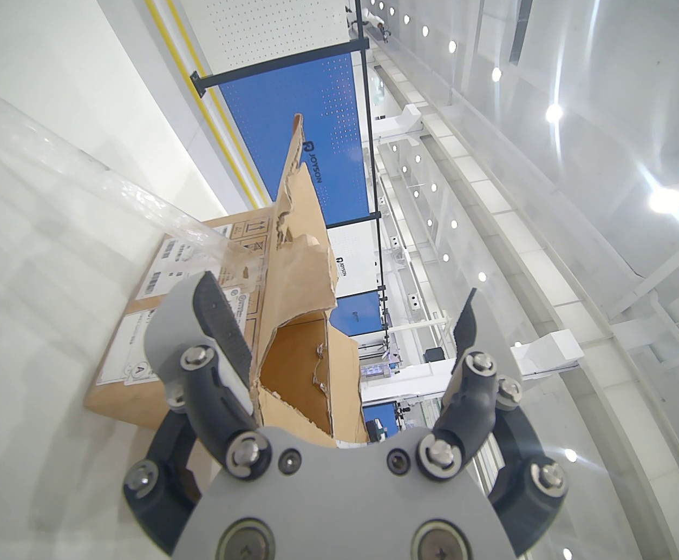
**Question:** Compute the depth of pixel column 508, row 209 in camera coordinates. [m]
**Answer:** 5.581 m

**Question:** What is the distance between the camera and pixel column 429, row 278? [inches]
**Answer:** 286.3 in

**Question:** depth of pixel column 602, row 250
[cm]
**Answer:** 408.8 cm

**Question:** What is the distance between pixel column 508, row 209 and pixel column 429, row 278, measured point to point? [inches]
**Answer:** 101.4 in

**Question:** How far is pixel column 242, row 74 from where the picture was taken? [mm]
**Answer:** 1694 mm

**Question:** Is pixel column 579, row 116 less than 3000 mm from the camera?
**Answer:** no

